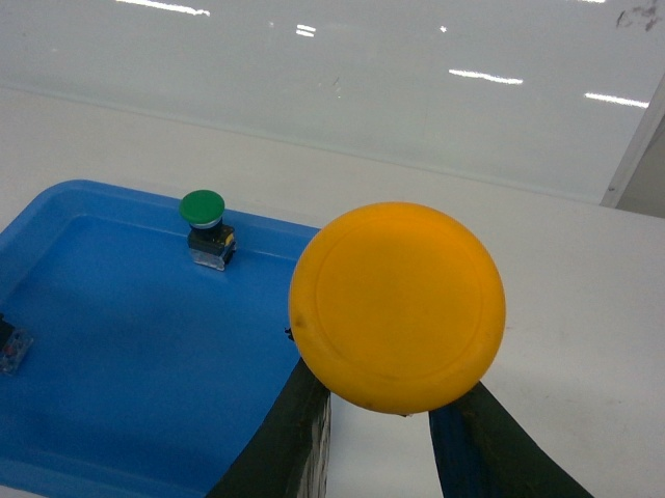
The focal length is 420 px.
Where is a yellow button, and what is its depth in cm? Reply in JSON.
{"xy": [398, 303], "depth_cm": 6.9}
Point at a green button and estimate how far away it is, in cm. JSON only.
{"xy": [202, 206], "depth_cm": 34.7}
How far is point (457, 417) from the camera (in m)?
0.075
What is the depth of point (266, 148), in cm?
52.4
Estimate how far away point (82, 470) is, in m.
0.283
